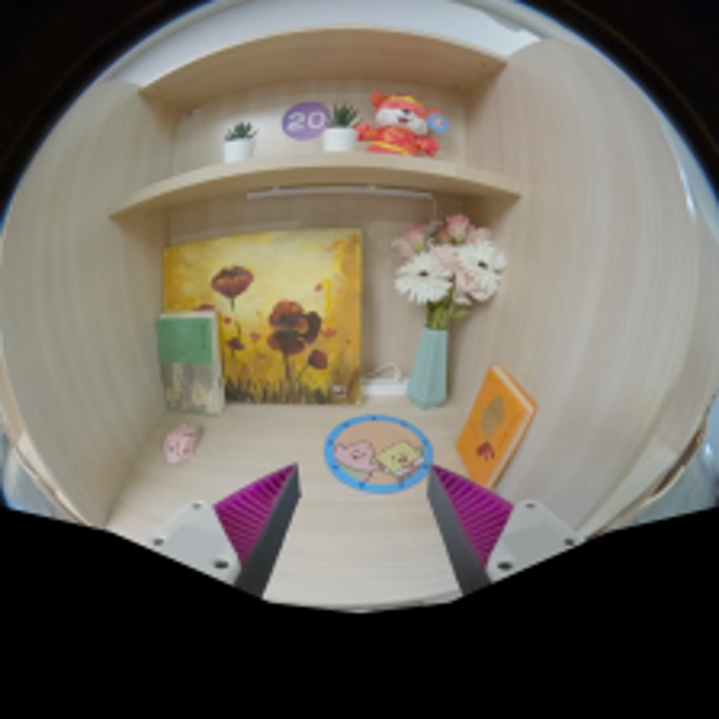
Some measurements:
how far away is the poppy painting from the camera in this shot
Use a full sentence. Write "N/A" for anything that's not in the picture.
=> Judging by eye, the poppy painting is 23.3 inches from the camera.
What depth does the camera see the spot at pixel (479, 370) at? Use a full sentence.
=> The distance between the camera and the spot at pixel (479, 370) comes out to 21.5 inches.
